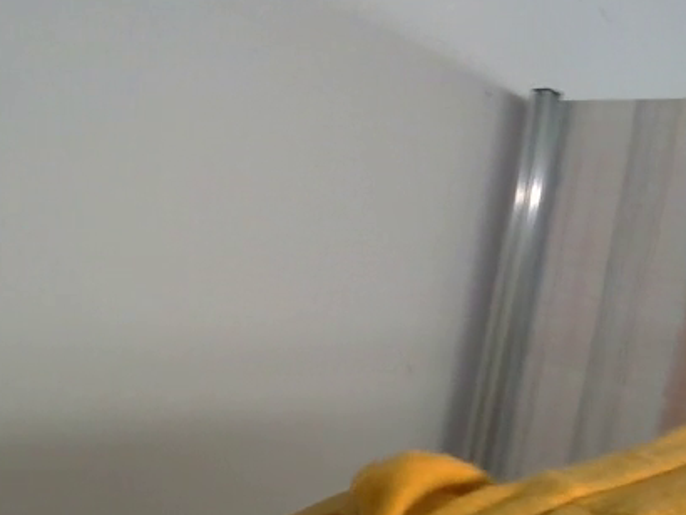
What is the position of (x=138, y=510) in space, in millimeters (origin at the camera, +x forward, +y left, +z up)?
(687, 216, -268)

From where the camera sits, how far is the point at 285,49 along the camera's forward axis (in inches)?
27.78

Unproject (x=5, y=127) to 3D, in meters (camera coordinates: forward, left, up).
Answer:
(0.555, 0.280, 0.108)

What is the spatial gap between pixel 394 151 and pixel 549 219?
0.243 metres

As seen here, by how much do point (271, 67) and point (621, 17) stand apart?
70.9cm

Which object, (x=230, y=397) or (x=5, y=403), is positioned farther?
(x=230, y=397)

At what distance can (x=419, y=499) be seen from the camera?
0.272 feet

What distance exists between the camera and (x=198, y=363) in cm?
70.3

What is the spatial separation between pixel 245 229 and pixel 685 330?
51.8cm

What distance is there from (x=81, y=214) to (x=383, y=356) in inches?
17.23

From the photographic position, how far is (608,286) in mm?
816

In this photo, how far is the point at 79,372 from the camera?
24.61 inches

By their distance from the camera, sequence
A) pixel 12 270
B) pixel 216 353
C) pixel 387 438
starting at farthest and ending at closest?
1. pixel 387 438
2. pixel 216 353
3. pixel 12 270

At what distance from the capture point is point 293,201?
745mm

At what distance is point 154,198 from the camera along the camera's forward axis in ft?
2.110

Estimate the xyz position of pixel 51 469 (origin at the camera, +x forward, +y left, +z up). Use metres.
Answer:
(0.624, 0.278, -0.202)

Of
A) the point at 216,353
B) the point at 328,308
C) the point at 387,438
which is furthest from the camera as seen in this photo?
the point at 387,438

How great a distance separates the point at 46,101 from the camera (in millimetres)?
571

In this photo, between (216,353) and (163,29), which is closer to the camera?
(163,29)

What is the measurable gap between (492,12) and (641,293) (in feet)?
1.407

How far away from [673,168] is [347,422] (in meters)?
0.516

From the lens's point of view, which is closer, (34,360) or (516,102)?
(34,360)

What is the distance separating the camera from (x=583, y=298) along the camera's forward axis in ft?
2.755
